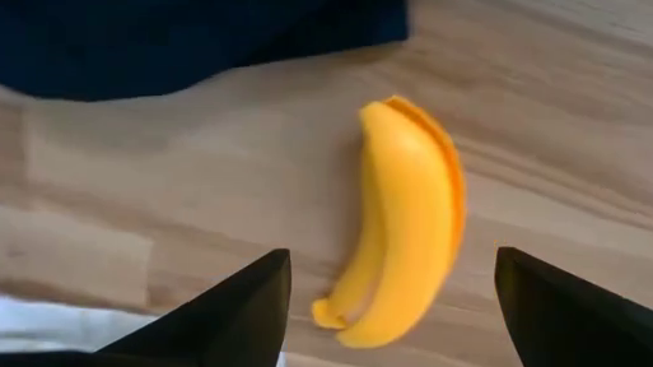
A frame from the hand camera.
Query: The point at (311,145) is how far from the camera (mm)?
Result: Approximately 157 mm.
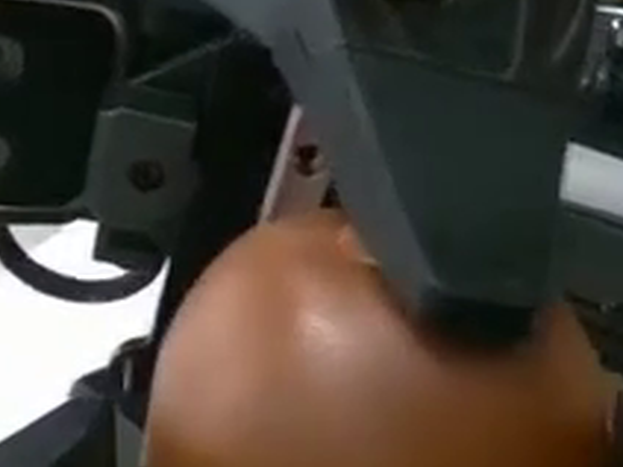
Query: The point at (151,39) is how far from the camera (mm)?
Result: Approximately 158 mm.
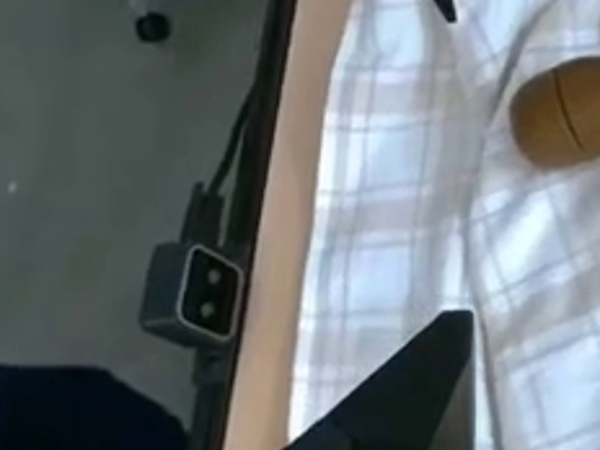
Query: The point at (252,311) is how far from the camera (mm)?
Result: Approximately 483 mm.
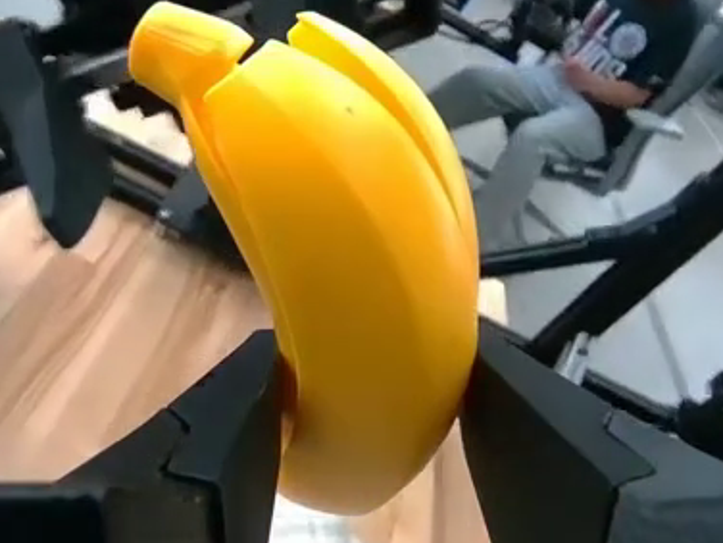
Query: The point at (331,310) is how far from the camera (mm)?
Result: Approximately 86 mm.
